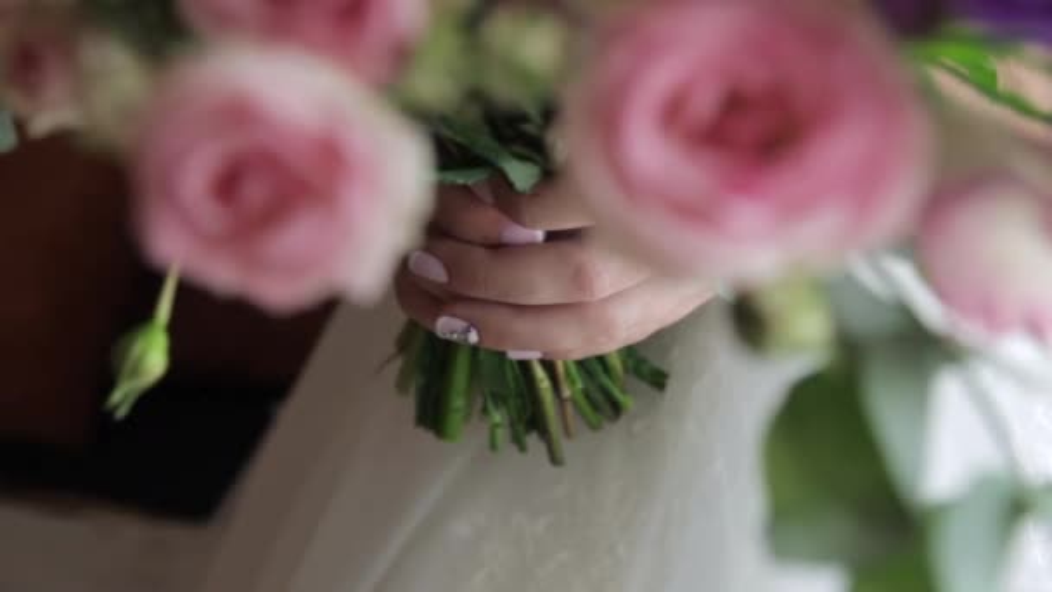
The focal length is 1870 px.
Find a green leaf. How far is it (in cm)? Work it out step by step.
Position in the image: (829, 478)
Edges: (810, 376), (848, 565)
Apparent size = √((848 - 810)² + (565 - 376)²) = 193 px
Physical size ≈ 3.8 cm
Distance from the camera = focal length × physical size / apparent size = 1870 × 3.8 / 193 = 36.8 cm
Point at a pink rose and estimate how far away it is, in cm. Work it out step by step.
Position in the image: (277, 179)
Edges: (139, 141), (423, 220)
Apparent size = √((423 - 139)² + (220 - 141)²) = 295 px
Physical size ≈ 5.2 cm
Distance from the camera = focal length × physical size / apparent size = 1870 × 5.2 / 295 = 33.0 cm
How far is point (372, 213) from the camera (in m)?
0.33
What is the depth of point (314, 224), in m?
0.33
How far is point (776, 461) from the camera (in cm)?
36.9
